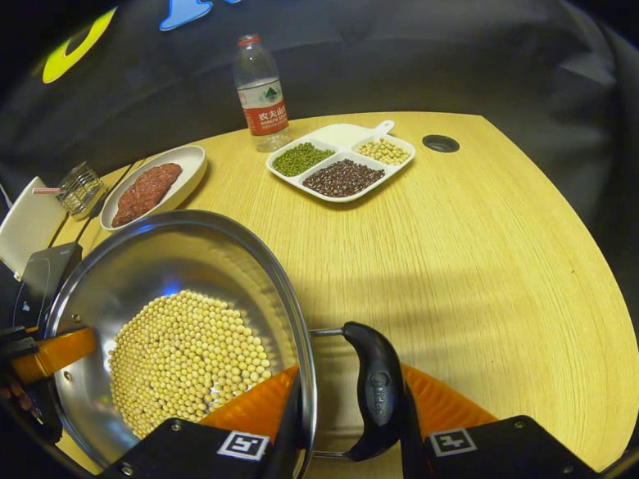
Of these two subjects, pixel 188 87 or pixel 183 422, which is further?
pixel 188 87

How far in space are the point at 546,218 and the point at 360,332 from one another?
0.26 m

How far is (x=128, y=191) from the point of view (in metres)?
0.36

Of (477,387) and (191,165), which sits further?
(191,165)

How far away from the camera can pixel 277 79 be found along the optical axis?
303 millimetres

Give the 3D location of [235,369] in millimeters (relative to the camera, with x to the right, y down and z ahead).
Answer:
(-66, 110, 170)

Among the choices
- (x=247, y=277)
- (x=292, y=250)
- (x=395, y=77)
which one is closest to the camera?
(x=247, y=277)

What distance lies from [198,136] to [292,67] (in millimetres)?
261

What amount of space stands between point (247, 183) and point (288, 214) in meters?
0.10

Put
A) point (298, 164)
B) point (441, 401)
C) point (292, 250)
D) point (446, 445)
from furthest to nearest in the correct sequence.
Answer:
point (298, 164) > point (292, 250) > point (441, 401) > point (446, 445)

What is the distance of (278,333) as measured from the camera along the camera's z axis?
6.87 inches

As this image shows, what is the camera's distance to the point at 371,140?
33.4cm

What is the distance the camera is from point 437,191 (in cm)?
26.6

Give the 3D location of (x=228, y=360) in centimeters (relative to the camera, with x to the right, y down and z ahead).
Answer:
(-7.3, 10.4, 17.5)

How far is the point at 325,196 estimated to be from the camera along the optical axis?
261mm

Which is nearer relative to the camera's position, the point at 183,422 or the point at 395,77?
the point at 183,422

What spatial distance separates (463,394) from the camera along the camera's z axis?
0.13 metres

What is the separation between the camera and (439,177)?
282 millimetres

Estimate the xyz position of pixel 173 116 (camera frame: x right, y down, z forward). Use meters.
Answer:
(-0.319, -0.306, 0.445)

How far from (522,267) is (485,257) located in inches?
1.55

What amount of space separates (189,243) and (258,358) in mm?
120

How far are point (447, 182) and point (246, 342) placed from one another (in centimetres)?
28.1

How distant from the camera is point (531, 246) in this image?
0.20m
